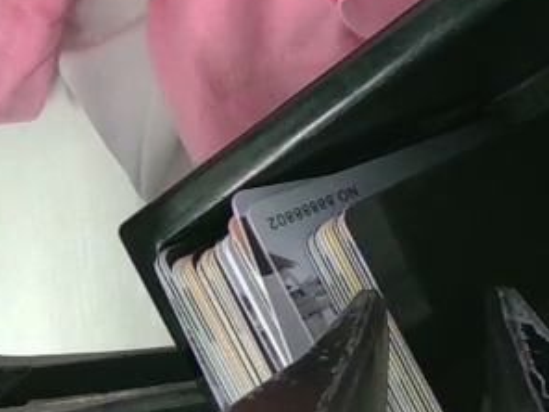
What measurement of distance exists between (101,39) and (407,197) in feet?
0.432

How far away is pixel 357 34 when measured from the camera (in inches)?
8.60

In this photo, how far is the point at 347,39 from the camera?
0.221 metres

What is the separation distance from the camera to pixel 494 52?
0.159 metres

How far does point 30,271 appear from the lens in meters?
0.324

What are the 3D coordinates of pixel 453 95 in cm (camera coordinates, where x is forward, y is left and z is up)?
(17.2, -3.9, 2.4)

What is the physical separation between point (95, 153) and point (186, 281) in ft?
0.431

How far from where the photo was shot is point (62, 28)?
26.2 centimetres

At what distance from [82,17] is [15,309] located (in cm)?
12.5

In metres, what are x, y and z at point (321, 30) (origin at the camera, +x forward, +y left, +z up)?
(0.222, -0.014, 0.048)

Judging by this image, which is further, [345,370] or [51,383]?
[51,383]

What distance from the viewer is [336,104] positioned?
156mm

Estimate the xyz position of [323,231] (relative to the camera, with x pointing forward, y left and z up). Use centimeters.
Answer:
(16.6, -1.1, -0.5)

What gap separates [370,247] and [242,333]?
0.034 metres

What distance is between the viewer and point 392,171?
17.9 cm

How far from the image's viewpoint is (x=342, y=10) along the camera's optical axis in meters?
0.199

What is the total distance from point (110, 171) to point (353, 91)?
0.159m

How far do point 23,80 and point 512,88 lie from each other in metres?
0.157

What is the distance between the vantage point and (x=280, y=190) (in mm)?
171
